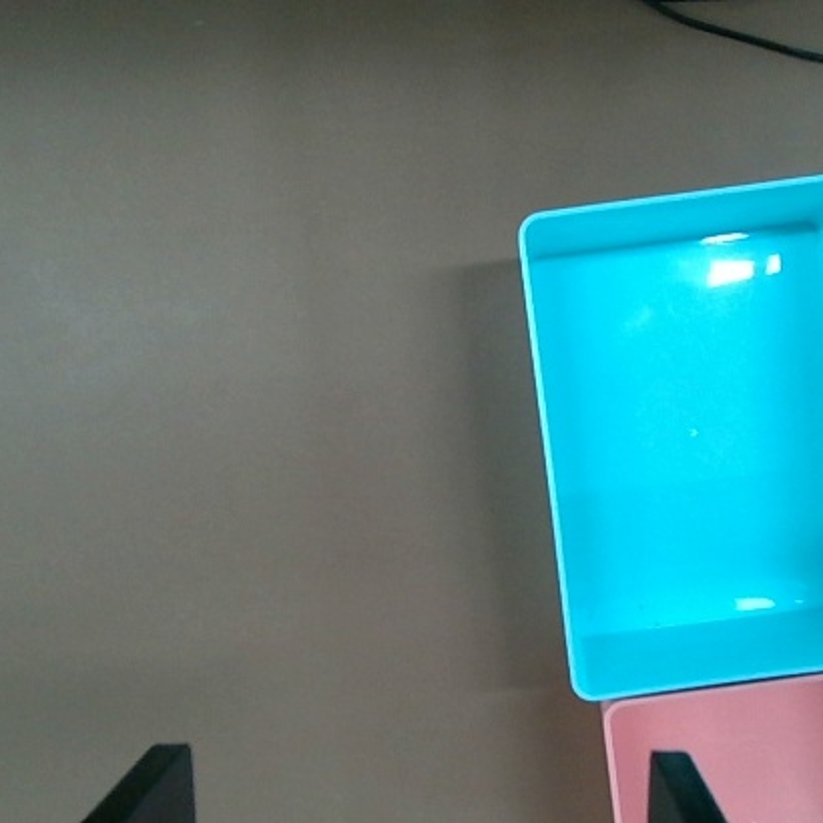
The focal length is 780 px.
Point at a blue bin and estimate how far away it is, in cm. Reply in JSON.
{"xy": [721, 332], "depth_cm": 58.1}
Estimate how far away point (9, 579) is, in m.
0.608
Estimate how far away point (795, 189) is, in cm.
48.9
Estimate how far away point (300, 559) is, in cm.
60.5
